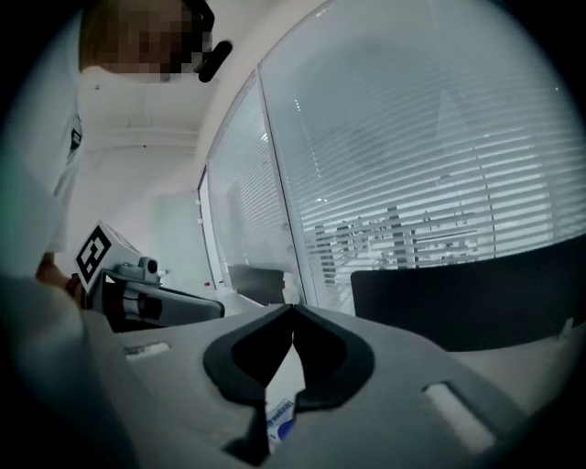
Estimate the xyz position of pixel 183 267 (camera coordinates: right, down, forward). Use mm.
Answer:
(-1750, 532, 1818)

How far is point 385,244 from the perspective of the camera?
306 millimetres

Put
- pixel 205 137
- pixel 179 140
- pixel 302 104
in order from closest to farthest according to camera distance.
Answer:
pixel 302 104 → pixel 205 137 → pixel 179 140

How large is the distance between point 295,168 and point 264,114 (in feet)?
1.335

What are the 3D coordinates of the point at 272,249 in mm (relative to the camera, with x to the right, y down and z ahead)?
(-104, 78, 655)

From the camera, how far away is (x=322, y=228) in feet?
1.445

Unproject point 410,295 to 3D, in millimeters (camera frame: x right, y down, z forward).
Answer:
(266, 141, 244)

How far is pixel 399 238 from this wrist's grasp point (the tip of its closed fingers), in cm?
31.4

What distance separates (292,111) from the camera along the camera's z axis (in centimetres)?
45.4

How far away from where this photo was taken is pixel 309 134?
1.381ft

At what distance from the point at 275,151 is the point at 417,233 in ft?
1.938

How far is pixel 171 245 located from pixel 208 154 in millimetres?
1521

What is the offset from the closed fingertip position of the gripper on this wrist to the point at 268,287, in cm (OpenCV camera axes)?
(-12.1, 21.7, 55.7)

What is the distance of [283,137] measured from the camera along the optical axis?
1.669 ft

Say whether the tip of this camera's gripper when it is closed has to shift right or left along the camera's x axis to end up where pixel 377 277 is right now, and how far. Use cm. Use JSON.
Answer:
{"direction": "right", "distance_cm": 21.4}

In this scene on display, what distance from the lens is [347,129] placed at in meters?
0.329

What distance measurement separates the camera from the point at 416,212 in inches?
9.77

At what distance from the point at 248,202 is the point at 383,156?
26.88 inches

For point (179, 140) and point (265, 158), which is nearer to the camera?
point (265, 158)

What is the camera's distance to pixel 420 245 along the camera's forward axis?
0.246 metres

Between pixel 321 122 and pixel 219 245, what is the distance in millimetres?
1321

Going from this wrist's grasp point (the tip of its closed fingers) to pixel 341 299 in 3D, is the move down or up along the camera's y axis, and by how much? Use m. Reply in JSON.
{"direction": "down", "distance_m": 0.167}

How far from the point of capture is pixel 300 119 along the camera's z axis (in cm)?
43.4

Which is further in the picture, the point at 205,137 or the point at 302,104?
the point at 205,137

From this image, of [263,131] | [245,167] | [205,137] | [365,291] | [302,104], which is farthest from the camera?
[205,137]

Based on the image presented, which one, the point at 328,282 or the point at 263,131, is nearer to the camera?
the point at 328,282

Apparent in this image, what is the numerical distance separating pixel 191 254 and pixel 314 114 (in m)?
2.423
